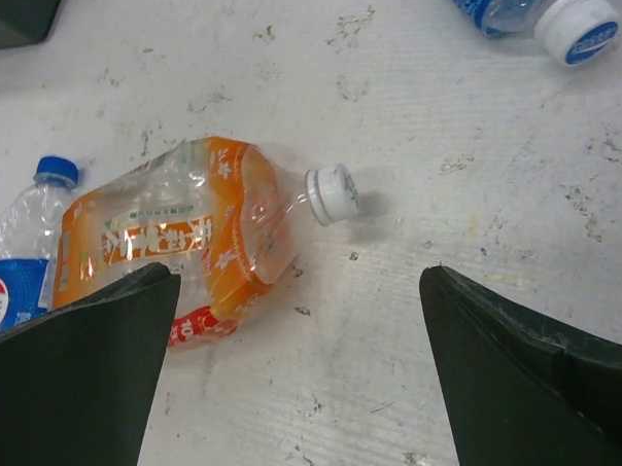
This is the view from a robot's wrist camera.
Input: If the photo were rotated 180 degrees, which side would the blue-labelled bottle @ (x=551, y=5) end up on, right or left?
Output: left
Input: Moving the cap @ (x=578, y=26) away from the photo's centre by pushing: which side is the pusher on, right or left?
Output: left
